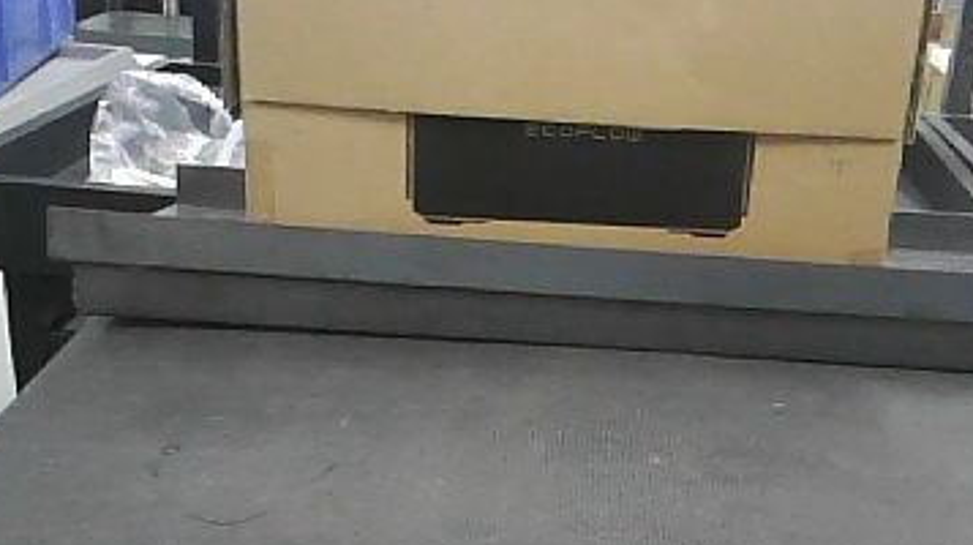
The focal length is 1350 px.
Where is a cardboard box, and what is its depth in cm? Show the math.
Pixel: (481, 64)
Opposite edges: (239, 46), (914, 94)
Span in pixels = sqrt((914 - 239)^2 + (94 - 46)^2) = 677 px
Actual span ≈ 45.3 cm
Depth = focal length * actual span / span in pixels = 1350 * 45.3 / 677 = 90.3 cm
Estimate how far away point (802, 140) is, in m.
0.937
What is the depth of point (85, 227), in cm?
92.0
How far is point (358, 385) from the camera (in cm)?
88.5
